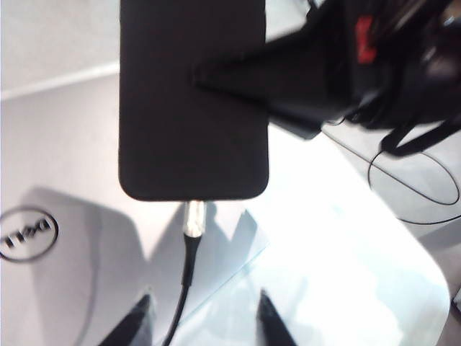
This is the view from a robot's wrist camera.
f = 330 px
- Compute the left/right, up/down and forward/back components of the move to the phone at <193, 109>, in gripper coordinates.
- left 0.014 m; up 0.027 m; forward 0.098 m
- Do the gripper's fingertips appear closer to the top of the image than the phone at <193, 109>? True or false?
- false
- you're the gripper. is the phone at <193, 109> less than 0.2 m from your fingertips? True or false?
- true
